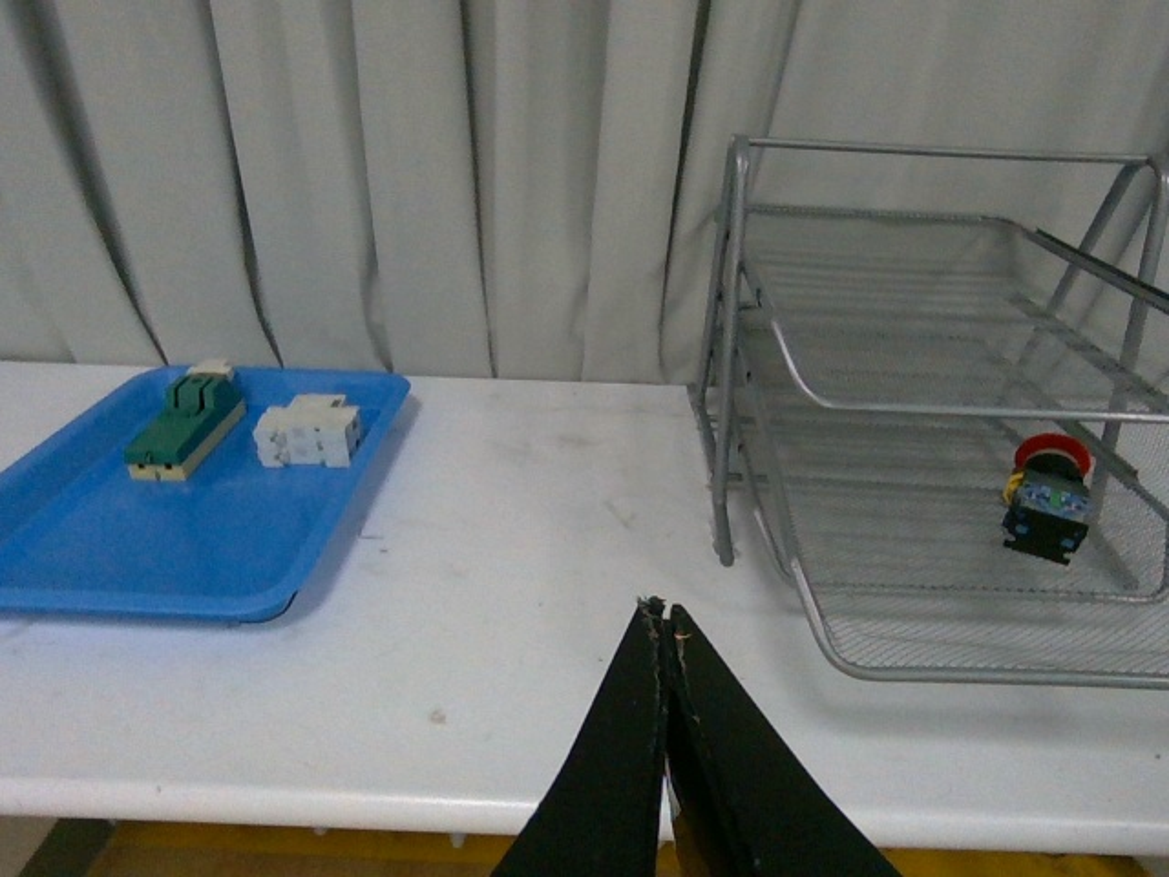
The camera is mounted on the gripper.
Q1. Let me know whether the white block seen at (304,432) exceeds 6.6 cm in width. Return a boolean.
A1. True

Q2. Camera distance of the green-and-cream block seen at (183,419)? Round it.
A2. About 63 cm.

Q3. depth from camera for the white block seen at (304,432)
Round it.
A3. About 61 cm.

